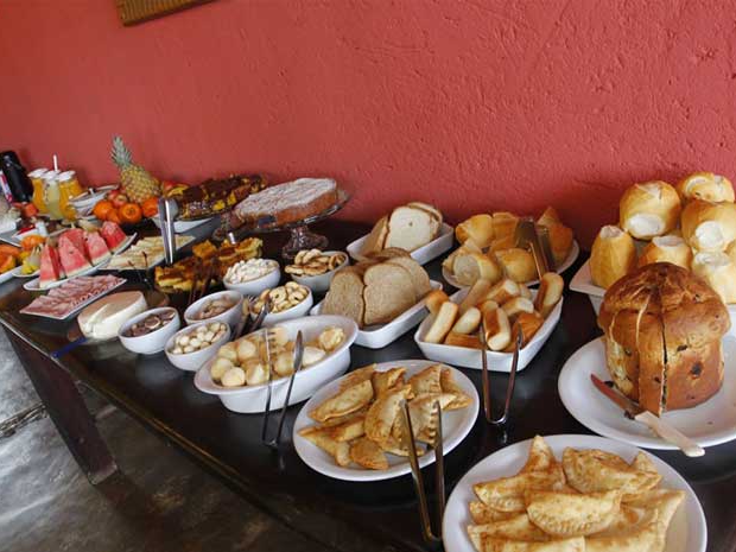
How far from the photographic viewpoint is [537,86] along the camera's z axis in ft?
3.70

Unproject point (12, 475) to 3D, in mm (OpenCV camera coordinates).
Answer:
(-1538, 863, 2461)

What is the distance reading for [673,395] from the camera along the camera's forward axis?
70cm

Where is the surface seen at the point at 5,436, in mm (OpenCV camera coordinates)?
(-1749, 773, 2744)

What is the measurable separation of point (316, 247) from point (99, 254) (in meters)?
0.84

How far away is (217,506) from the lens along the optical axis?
6.65 ft

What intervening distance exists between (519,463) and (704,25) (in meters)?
0.75

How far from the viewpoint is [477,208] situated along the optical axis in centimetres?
138

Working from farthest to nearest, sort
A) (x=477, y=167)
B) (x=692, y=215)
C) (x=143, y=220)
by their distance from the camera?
(x=143, y=220) > (x=477, y=167) > (x=692, y=215)

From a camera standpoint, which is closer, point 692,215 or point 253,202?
point 692,215

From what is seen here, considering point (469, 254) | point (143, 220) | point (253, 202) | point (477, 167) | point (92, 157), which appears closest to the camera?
point (469, 254)

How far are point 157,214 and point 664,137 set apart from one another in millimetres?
1708

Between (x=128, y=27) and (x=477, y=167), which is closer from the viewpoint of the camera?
(x=477, y=167)

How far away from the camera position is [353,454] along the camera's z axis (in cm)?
73

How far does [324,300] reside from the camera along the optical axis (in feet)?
3.71

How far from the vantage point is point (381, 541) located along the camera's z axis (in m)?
0.66

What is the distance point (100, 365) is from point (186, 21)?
128 centimetres

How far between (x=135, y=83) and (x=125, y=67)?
0.09 meters

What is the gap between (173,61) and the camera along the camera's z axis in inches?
82.7

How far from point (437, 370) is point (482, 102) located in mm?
677

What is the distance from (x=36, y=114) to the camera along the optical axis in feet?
11.0

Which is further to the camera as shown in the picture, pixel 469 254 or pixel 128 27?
pixel 128 27

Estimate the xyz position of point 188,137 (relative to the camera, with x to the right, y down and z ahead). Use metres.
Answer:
(-0.71, -0.55, 2.26)
